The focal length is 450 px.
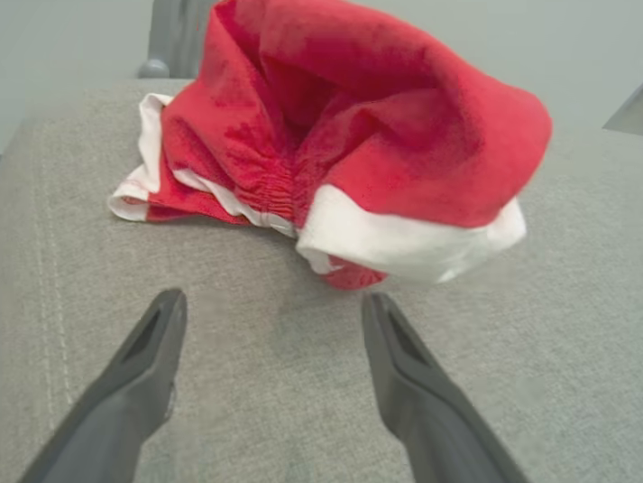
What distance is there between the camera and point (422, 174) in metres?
0.135

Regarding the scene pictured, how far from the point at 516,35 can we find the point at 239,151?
2.398 ft

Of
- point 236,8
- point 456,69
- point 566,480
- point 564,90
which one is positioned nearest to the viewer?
point 456,69

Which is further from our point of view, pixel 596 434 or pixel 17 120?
pixel 17 120

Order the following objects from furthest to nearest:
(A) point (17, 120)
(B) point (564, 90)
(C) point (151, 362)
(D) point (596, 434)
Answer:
(B) point (564, 90) → (A) point (17, 120) → (D) point (596, 434) → (C) point (151, 362)

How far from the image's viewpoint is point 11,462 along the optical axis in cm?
15.2

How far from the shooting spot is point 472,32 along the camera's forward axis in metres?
0.735

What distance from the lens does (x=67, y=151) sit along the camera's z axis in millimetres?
242

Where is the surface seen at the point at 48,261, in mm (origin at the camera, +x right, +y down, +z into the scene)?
(-131, 9, 196)

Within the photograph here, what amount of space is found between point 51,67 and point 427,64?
0.531 metres

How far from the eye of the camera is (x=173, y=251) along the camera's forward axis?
0.201 metres

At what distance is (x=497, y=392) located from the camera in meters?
0.201

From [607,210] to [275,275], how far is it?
30.2 centimetres

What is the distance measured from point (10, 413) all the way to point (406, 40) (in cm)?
20.6

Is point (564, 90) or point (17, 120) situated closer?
point (17, 120)

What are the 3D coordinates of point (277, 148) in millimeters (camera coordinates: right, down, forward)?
(-21, -44, 211)

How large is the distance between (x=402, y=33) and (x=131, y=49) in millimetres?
496

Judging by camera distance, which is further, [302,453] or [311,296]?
[311,296]

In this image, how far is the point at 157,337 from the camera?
3.39 inches

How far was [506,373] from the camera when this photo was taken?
211 mm

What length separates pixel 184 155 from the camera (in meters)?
0.213

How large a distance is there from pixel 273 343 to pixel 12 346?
0.122m

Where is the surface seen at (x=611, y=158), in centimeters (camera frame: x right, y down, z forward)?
(28.4, -8.1, 48.1)
